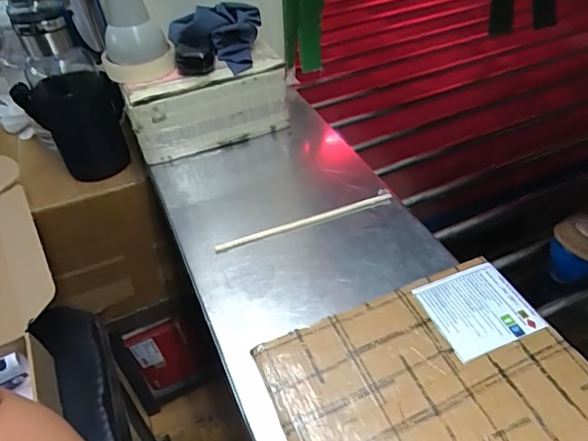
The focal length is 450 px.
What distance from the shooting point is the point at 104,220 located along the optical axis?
69.7 cm

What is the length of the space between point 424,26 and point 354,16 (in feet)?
0.478

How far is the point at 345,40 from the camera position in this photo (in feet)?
3.070

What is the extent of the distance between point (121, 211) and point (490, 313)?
543mm

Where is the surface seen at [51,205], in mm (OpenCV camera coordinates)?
(-342, -21, 642)

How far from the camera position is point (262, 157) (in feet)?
2.022

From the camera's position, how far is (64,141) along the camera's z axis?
667 millimetres

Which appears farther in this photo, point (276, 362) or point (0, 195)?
point (0, 195)

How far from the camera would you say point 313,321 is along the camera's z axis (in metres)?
0.389

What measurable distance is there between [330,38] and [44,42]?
556mm

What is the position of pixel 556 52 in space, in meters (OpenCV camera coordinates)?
(0.493, -0.315, 0.846)

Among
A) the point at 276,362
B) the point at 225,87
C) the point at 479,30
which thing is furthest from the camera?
the point at 479,30

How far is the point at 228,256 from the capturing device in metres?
0.456

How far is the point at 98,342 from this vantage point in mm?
636

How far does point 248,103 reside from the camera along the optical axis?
1.841 feet

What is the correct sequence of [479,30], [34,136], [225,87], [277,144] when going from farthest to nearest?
[479,30] → [34,136] → [277,144] → [225,87]

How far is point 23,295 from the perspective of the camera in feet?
1.891

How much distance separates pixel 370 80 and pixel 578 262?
51.8cm

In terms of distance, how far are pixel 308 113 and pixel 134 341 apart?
2.042 feet

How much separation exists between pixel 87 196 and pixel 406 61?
59.8 cm

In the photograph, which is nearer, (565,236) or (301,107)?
(565,236)

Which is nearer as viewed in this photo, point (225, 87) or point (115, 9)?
point (225, 87)

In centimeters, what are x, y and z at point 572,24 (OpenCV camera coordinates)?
(55.7, -39.1, 90.2)
